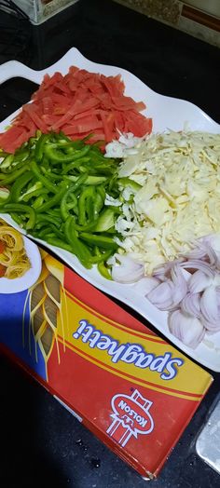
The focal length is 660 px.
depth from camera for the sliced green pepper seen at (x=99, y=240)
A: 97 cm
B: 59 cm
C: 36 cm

B: 59 cm

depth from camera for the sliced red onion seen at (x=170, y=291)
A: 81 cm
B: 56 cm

B: 56 cm

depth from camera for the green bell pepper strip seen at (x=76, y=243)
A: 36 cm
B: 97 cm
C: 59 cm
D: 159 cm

C: 59 cm

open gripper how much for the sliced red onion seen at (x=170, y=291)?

2 cm

